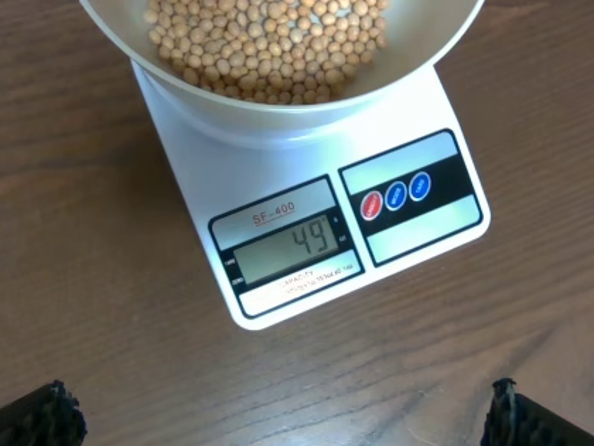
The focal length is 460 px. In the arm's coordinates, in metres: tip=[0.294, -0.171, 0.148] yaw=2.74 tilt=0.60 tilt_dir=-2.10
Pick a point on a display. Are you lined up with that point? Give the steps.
Display: pixel (303, 242)
Going straight down, the gripper lands at: (257, 356)
Offset right in the picture ≈ 0.022 m
Offset up in the picture ≈ 0.060 m
Picture right, in the arm's axes = (cos(yaw), sin(yaw)) = (cos(2.74), sin(2.74)) = (-0.920, 0.391)
Picture up, in the arm's axes = (-sin(yaw), cos(yaw)) = (-0.391, -0.920)
Move = offset right × picture right + offset up × picture up = 0.022 × (-0.920, 0.391) + 0.060 × (-0.391, -0.920) = (-0.044, -0.047) m
Target = tip + move = (0.294, -0.171) + (-0.044, -0.047) = (0.250, -0.218) m
Length of the move = √((-0.044)² + (-0.047)²) = 0.064 m
Lined up (within 0.02 m)? 0.064 ≥ 0.02, so no
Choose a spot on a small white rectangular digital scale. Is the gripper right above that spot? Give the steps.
Small white rectangular digital scale: pixel (325, 210)
Going straight down, the gripper lands at: (257, 356)
Offset right in the picture ≈ 0.034 m
Offset up in the picture ≈ 0.078 m
Picture right, in the arm's axes = (cos(yaw), sin(yaw)) = (cos(2.74), sin(2.74)) = (-0.920, 0.391)
Picture up, in the arm's axes = (-sin(yaw), cos(yaw)) = (-0.391, -0.920)
Move = offset right × picture right + offset up × picture up = 0.034 × (-0.920, 0.391) + 0.078 × (-0.391, -0.920) = (-0.062, -0.058) m
Target = tip + move = (0.294, -0.171) + (-0.062, -0.058) = (0.232, -0.229) m
Length of the move = √((-0.062)² + (-0.058)²) = 0.085 m
Lined up (within 0.02 m)? 0.085 ≥ 0.02, so no
